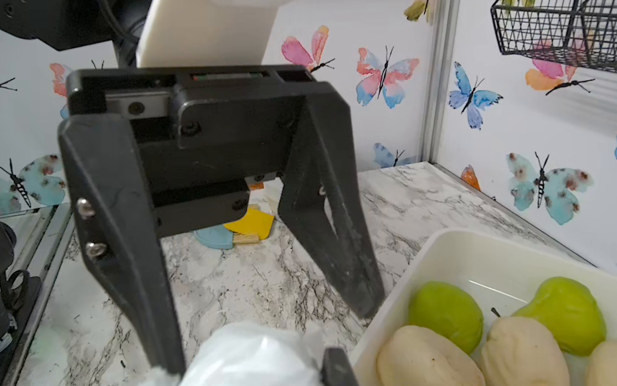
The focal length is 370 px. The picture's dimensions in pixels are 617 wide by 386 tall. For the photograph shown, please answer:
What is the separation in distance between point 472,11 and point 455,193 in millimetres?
326

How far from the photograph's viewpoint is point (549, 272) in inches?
17.51

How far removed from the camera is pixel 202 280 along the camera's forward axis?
0.51m

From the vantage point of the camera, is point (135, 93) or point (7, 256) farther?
point (7, 256)

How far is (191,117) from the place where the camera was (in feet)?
0.40

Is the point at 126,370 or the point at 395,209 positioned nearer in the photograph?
the point at 126,370

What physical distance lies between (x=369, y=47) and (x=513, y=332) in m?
0.56

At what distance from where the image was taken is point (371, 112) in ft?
2.65

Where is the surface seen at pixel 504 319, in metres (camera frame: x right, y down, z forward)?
(0.189, 0.112, 0.375)

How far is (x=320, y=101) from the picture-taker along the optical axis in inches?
5.56

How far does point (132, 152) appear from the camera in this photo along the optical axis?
106 mm

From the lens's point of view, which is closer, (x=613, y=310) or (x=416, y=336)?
(x=416, y=336)

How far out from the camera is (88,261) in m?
0.12

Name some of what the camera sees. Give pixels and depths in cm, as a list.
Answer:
- white tray (507, 257): 46.6 cm

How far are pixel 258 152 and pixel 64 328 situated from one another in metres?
0.42

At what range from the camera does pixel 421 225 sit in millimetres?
623

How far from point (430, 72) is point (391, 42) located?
4.54 inches

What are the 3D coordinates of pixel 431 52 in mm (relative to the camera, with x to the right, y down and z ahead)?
(263, -283, 788)
